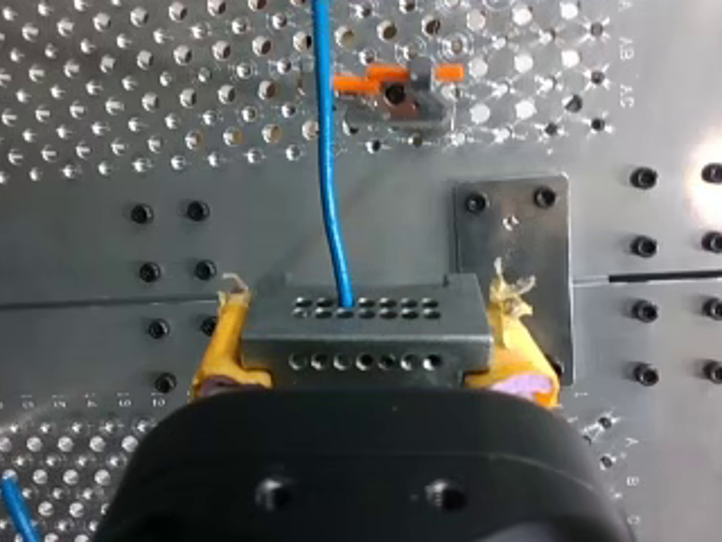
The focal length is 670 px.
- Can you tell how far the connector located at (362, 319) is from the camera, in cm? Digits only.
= 12.1
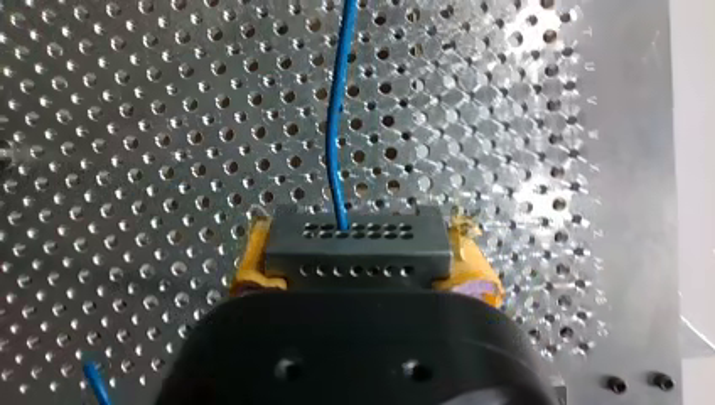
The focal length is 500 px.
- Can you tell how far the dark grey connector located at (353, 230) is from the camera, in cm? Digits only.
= 12.3
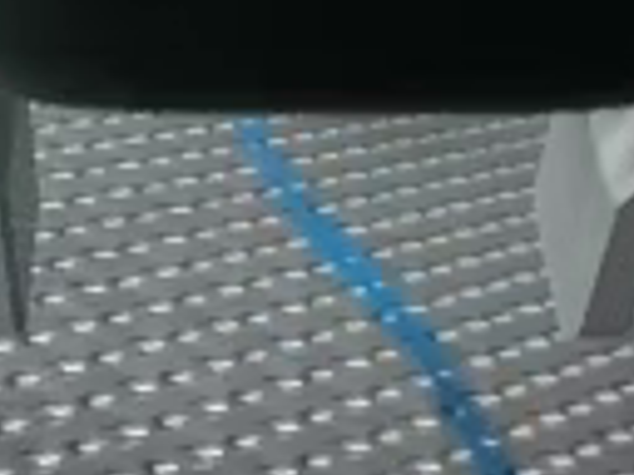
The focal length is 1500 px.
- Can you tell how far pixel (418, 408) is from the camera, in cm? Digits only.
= 43.9
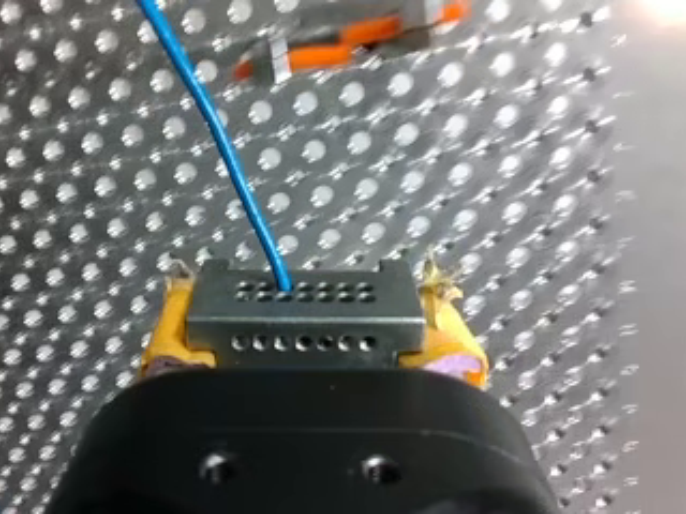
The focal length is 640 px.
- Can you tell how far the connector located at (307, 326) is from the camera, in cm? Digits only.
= 11.6
